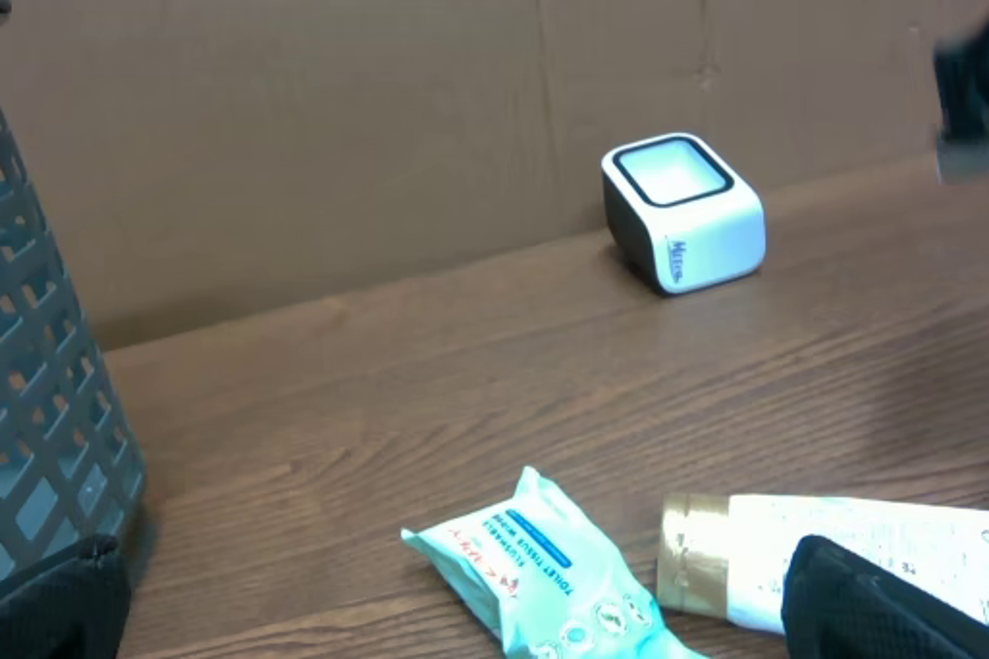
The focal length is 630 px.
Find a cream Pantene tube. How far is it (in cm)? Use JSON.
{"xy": [976, 555], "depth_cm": 20.5}
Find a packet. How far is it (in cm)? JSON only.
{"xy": [527, 559], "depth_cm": 26.0}
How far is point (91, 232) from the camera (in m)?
0.593
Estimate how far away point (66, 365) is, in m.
0.290
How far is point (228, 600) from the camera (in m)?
0.315
